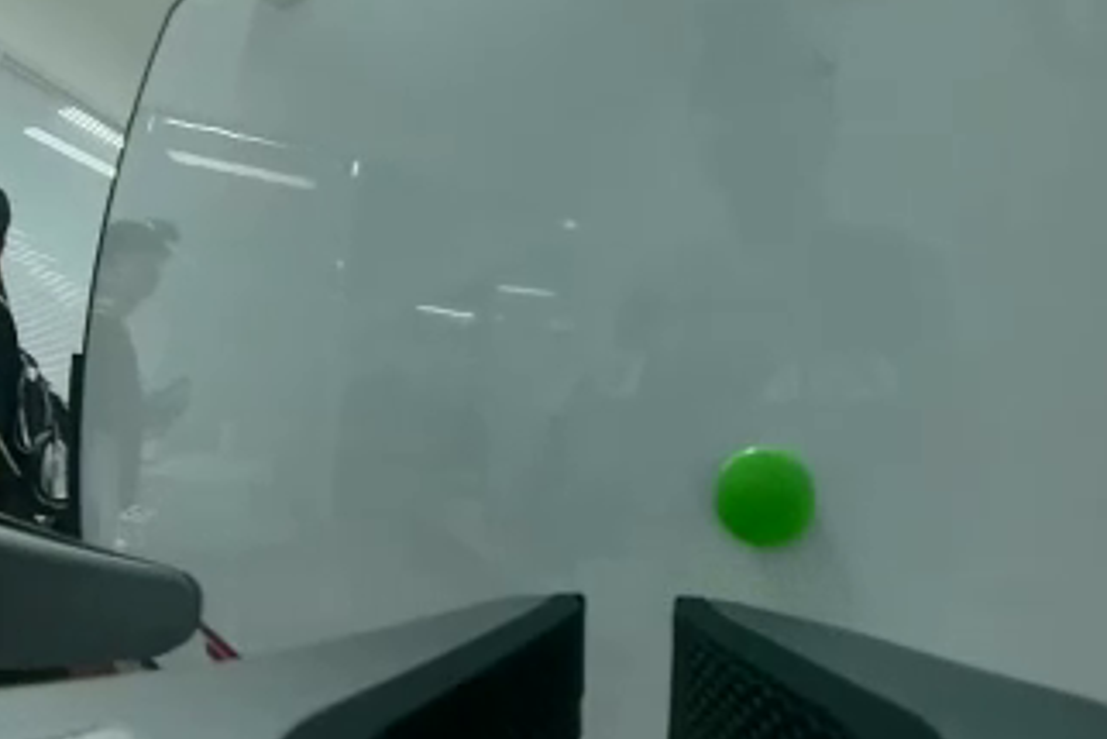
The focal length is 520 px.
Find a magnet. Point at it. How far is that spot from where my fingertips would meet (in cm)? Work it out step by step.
Where the fingertips would meet: pixel (596, 588), depth ≈ 10.7 cm
Magnet: pixel (768, 500), depth ≈ 15.0 cm
Forward = object depth − fingertip depth = 15.0 − 10.7 = 4.3 cm
Right of the fingertips ≈ 4.9 cm
Down from the fingertips ≈ -0.6 cm
Distance = √(forward² + right² + down²) = √(4.3² + 4.9² + (-0.6)²) = 6.5 cm
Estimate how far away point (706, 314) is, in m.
0.169
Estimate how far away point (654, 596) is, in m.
0.165
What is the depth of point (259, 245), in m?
0.306
